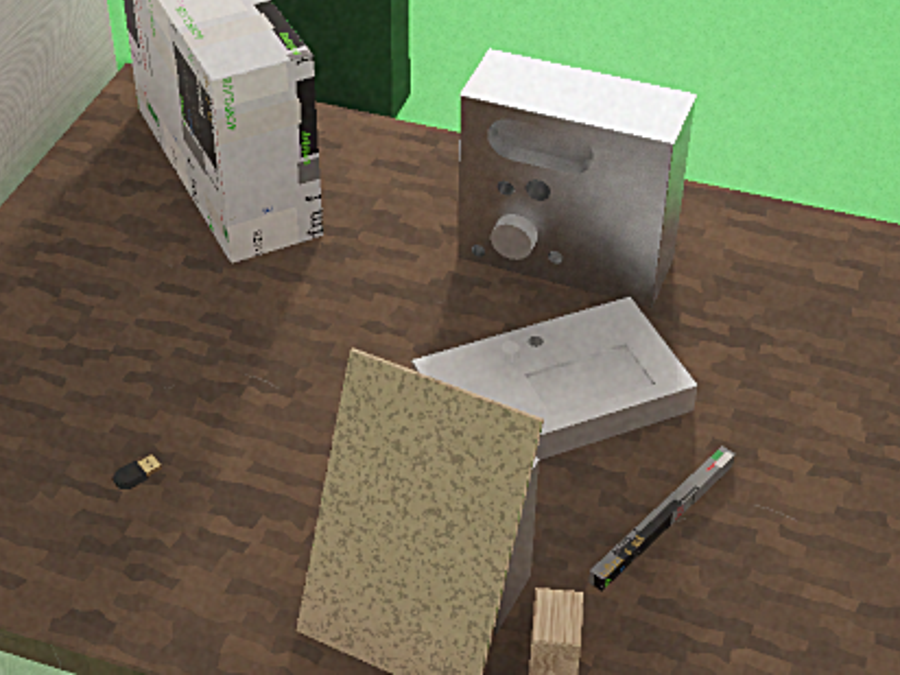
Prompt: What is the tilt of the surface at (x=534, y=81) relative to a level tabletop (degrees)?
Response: 0

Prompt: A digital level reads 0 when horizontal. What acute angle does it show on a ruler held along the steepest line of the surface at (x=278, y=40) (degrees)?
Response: 0

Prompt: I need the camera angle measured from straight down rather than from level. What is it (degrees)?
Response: 46

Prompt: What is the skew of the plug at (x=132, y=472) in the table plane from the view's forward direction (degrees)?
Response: 51

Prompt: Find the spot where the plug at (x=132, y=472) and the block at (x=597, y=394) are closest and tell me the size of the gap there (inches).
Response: 7.5

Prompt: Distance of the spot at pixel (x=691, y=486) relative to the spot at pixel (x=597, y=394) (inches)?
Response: 3.8

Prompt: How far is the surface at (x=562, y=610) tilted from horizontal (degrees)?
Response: 0

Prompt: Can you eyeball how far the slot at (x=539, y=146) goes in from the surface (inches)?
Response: 0.6

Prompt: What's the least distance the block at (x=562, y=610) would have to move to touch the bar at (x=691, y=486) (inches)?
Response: 1.3

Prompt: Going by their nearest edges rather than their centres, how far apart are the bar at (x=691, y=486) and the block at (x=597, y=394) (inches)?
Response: 1.9

